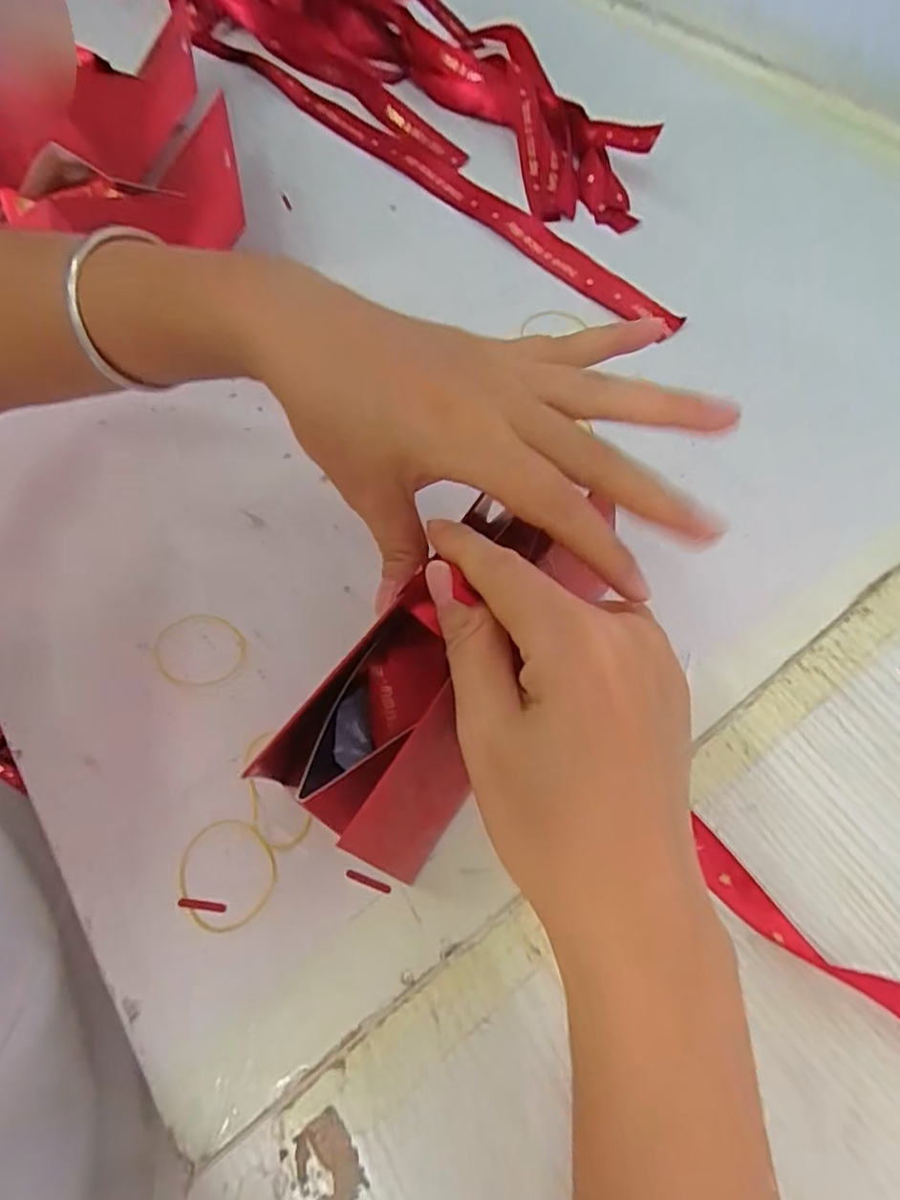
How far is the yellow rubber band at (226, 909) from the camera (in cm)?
24.0
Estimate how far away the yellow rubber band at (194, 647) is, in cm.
28.5
